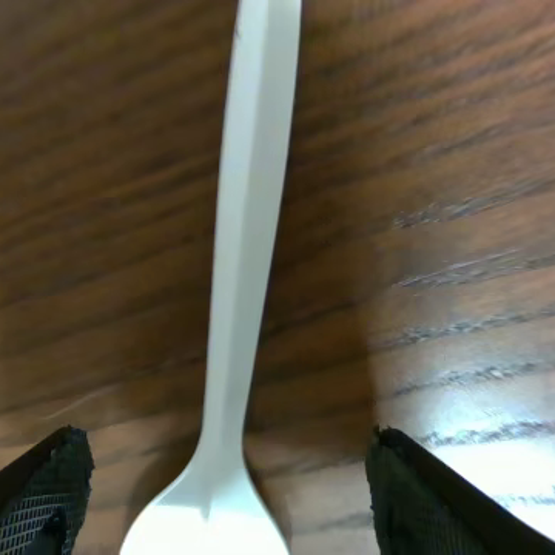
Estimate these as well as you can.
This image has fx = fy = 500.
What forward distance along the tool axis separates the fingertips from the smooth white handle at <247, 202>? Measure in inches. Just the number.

0.6

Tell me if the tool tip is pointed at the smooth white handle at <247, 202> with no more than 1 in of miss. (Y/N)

N

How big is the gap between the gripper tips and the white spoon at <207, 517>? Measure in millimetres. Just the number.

18

